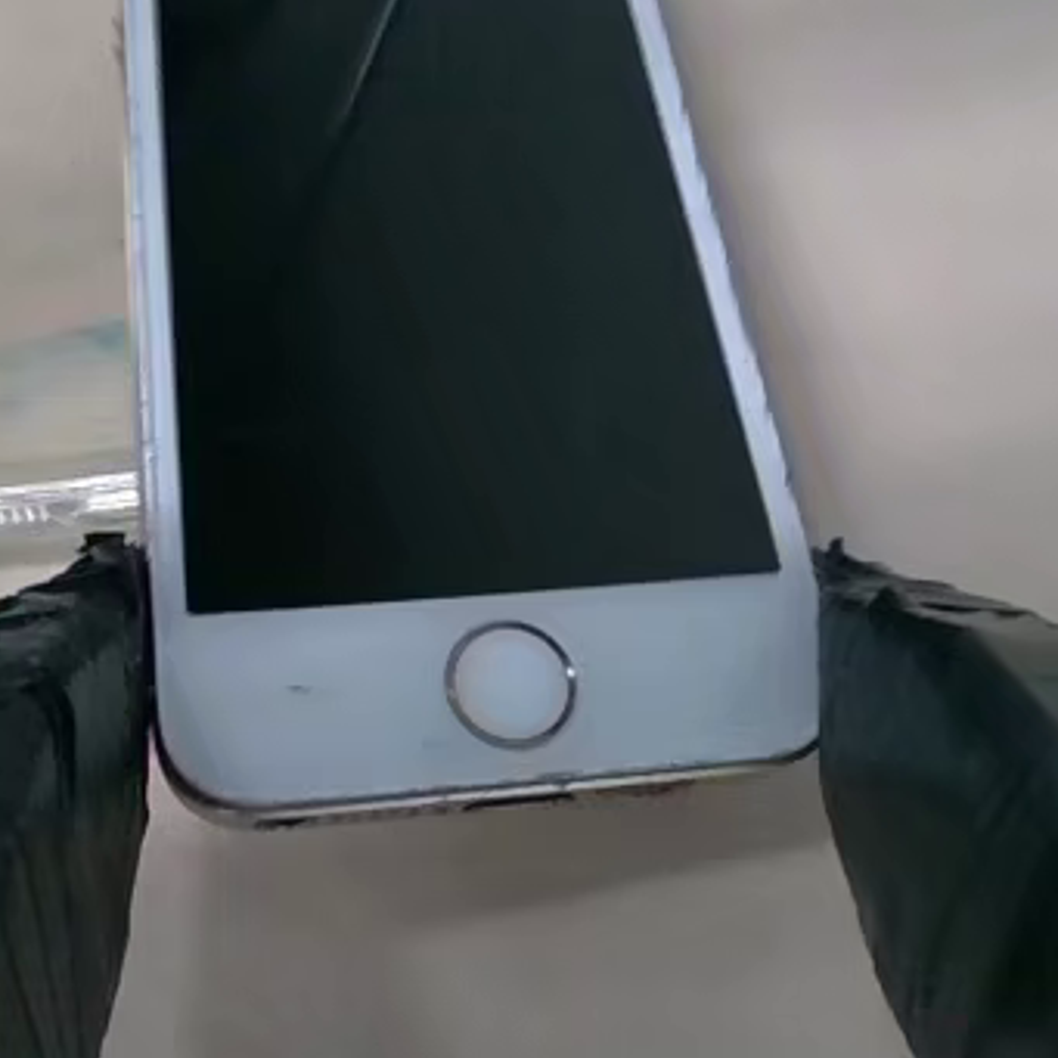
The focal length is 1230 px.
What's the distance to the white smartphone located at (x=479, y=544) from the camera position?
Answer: 10.4 cm
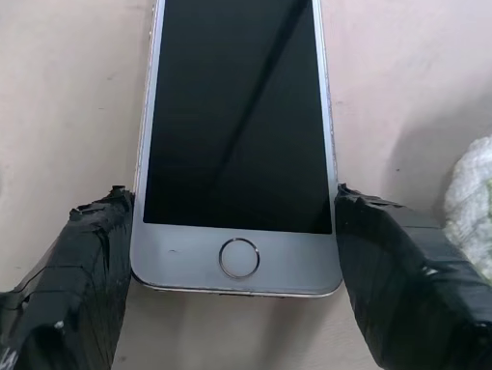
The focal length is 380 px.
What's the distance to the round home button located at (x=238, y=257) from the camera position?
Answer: 9.5 cm
